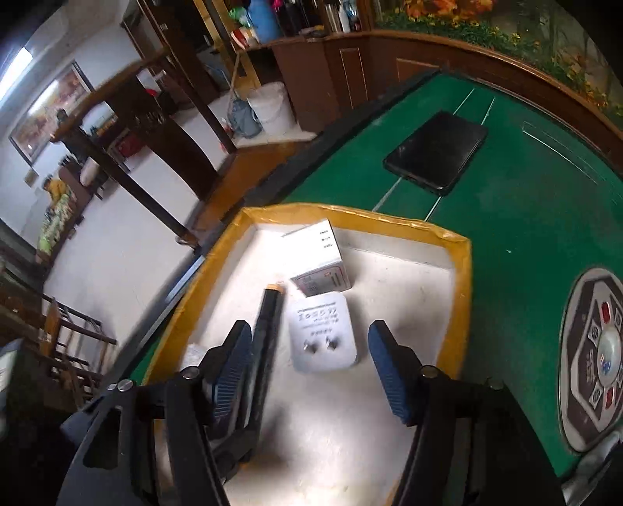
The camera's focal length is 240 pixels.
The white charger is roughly 40 mm across.
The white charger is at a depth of 144 mm.
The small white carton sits 145 mm from the camera.
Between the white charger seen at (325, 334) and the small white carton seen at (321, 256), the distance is 48 mm.
